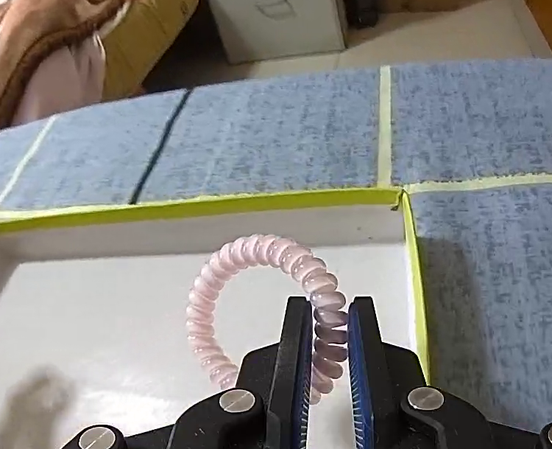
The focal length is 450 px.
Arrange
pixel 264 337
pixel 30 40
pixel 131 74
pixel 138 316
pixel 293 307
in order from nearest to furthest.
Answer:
1. pixel 293 307
2. pixel 264 337
3. pixel 138 316
4. pixel 30 40
5. pixel 131 74

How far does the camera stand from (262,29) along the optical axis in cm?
128.8

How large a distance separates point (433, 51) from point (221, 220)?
120.3 centimetres

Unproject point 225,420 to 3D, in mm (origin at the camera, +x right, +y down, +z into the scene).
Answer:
(-9, 33, 71)

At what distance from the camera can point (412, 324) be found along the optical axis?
18.0cm

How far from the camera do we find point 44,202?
0.312 metres

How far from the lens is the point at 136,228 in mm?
233

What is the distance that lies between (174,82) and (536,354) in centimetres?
143.1

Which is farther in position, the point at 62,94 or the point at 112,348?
the point at 62,94

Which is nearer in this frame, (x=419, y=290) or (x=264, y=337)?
(x=419, y=290)

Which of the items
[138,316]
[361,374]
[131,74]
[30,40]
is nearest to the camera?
[361,374]

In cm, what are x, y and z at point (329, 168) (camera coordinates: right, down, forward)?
(3.0, -3.1, 25.2)

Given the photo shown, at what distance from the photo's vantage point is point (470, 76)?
27.3 cm

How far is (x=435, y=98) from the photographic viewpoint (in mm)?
266

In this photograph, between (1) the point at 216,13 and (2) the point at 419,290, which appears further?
(1) the point at 216,13

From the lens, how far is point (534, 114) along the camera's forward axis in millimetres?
235

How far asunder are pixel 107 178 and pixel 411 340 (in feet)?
0.761

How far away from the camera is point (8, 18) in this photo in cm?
79.5

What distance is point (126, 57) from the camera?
96.8cm

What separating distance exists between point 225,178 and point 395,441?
217 mm

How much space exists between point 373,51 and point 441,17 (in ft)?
0.998

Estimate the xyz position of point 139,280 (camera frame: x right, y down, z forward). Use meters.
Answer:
(-0.073, 0.030, 0.234)

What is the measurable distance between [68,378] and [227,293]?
3.77 inches
